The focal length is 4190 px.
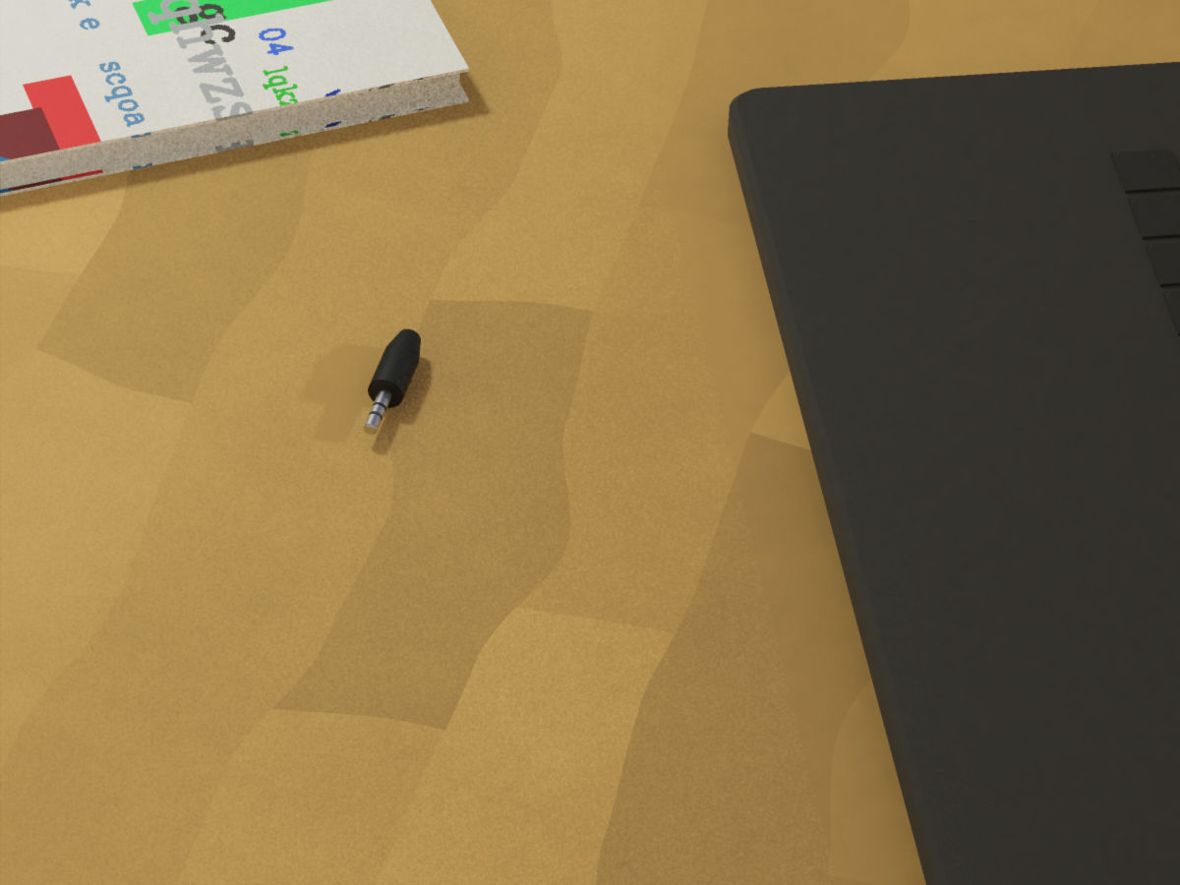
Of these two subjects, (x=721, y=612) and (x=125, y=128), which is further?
(x=125, y=128)

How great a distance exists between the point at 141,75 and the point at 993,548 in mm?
278

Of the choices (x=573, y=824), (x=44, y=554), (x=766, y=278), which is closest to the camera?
(x=573, y=824)

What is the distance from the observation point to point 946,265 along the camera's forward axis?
106.1cm

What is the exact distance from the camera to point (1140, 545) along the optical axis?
3.237 ft

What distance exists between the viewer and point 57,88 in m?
1.106

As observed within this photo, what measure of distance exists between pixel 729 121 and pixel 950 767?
0.243 m

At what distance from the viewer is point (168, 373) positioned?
104.0 centimetres

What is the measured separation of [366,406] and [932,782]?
0.188 meters

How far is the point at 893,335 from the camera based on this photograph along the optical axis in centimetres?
104.0

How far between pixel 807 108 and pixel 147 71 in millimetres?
176

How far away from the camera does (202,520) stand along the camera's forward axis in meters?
1.001

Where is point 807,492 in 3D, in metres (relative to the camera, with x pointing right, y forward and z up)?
(0.053, 1.015, -0.012)

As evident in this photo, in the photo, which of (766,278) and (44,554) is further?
(766,278)

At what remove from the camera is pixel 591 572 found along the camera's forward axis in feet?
3.253

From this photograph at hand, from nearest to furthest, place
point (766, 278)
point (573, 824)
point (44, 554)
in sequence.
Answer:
point (573, 824), point (44, 554), point (766, 278)

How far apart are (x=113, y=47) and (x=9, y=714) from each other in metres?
0.238

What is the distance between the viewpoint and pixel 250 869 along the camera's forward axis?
91.9 cm

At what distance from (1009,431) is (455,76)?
198 mm

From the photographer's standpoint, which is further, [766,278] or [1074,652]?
[766,278]

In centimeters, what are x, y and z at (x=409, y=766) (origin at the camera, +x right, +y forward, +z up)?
(-4.1, 94.3, -7.3)

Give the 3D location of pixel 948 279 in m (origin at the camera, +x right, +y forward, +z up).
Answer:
(0.091, 1.057, 0.041)

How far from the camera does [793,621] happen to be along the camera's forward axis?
3.219ft
